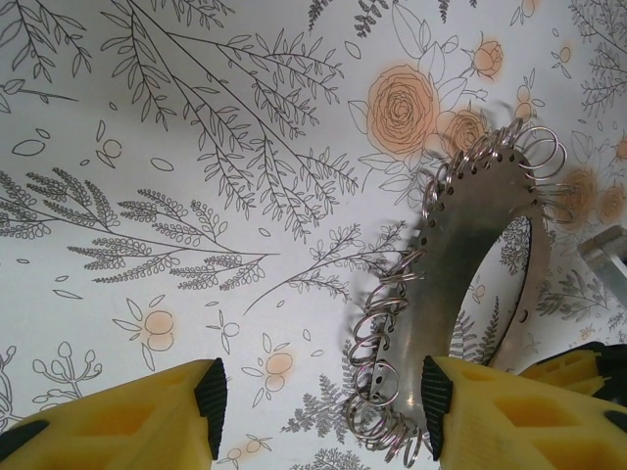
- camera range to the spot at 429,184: 18 centimeters
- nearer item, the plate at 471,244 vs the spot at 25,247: the spot at 25,247
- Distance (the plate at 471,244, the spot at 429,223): 3 centimeters
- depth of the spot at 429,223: 19 centimeters
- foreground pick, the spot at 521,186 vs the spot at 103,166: the spot at 103,166
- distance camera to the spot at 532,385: 7 centimeters
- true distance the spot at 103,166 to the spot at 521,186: 21 centimeters
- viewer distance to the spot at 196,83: 14 centimeters
